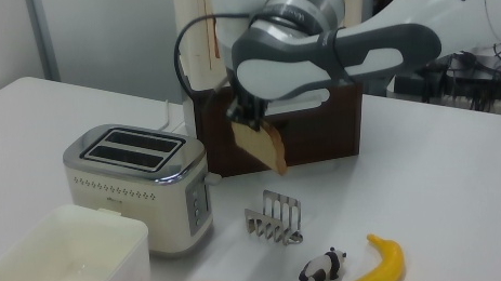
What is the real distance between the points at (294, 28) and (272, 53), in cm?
4.8
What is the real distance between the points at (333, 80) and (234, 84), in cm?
26.5
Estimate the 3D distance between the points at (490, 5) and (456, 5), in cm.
3.3
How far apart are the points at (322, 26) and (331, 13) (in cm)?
2.6
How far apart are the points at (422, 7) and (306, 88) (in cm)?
17.1
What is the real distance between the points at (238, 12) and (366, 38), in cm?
21.0
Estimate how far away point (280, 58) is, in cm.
77.1
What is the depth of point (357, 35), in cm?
71.5
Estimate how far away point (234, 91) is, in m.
1.020
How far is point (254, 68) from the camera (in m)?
0.791
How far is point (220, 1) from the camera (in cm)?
85.8
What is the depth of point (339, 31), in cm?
73.4
